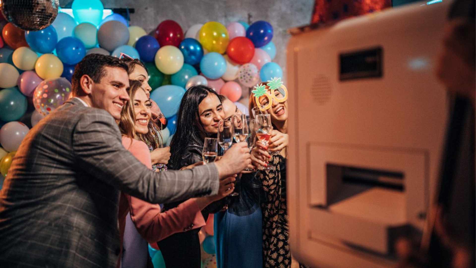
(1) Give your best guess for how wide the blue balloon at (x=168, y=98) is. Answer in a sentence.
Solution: My estimate is 24 centimeters.
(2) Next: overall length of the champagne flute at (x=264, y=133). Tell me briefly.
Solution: Looks like 23 centimeters.
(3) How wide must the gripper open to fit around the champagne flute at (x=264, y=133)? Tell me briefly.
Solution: Just about 6 centimeters.
